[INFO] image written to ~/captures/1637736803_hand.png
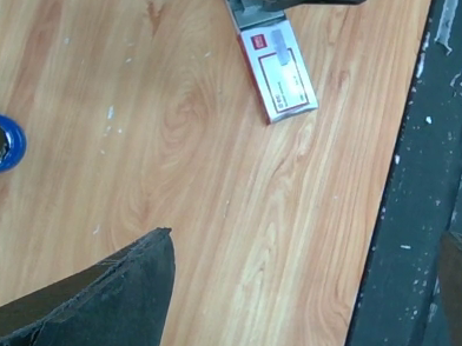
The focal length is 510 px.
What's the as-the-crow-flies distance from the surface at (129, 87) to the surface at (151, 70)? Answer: 0.8 inches
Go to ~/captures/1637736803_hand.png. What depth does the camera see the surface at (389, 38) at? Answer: 15.7 inches
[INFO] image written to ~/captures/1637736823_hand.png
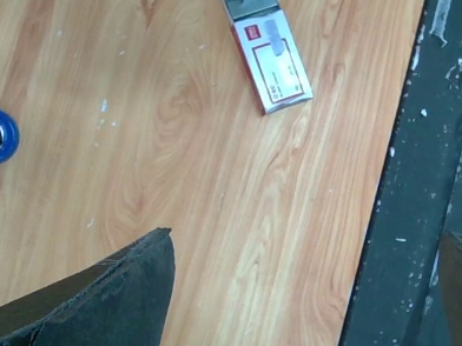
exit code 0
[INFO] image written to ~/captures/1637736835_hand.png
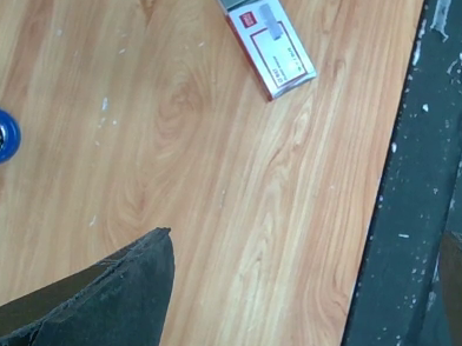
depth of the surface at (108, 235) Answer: 14.2 inches
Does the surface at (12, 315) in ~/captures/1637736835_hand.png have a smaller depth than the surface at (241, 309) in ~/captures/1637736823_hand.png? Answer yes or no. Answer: yes
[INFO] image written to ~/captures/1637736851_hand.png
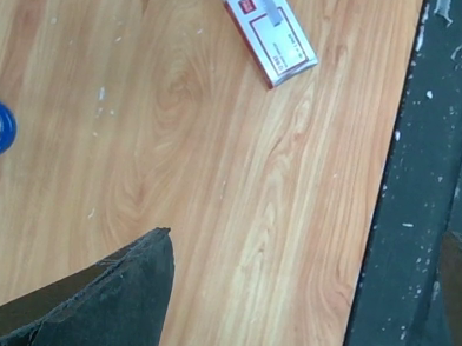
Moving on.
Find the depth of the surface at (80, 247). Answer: 13.9 inches
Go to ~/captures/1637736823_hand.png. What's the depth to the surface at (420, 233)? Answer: 15.7 inches
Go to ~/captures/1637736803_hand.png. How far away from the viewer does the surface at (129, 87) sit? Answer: 14.3 inches
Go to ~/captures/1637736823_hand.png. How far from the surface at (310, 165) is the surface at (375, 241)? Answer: 3.2 inches
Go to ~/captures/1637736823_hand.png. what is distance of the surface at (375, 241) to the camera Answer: 15.5 inches
